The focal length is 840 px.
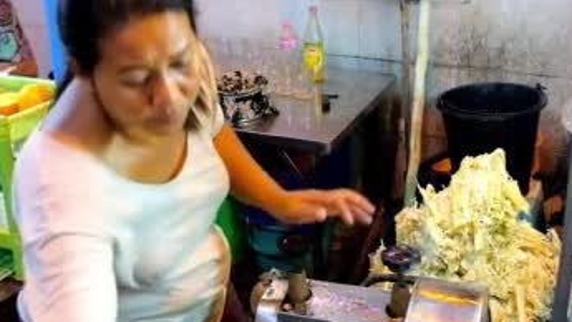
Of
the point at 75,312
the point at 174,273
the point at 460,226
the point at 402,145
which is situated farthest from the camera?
the point at 402,145

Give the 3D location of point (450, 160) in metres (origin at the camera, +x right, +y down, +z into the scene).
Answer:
(0.52, 0.00, 2.68)

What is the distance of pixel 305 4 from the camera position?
122 inches

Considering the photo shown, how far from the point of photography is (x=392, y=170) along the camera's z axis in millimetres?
3177

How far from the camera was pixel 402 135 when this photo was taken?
3.11 meters

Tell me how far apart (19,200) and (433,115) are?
81.0 inches

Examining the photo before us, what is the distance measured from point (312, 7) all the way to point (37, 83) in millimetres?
1314

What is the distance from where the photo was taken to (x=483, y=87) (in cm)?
282

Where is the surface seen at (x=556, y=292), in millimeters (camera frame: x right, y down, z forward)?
(434, 212, 1351)

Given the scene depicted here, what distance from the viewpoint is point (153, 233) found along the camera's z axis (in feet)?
4.48

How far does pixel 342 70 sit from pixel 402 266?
5.63 ft

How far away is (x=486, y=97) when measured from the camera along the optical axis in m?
2.83

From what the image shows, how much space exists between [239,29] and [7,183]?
1.63m

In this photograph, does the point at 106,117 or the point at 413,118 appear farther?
the point at 413,118

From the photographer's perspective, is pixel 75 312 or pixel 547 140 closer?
pixel 75 312

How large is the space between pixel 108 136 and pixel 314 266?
1540mm

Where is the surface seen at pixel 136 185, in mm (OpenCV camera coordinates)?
(-233, 38, 1305)

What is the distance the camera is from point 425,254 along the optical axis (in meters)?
2.17

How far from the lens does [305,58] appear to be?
292 centimetres

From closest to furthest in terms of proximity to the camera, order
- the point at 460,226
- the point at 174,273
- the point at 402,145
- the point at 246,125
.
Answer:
1. the point at 174,273
2. the point at 460,226
3. the point at 246,125
4. the point at 402,145

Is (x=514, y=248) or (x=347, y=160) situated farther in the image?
(x=347, y=160)

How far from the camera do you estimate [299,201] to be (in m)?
1.75

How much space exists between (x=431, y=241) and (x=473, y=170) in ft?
0.82
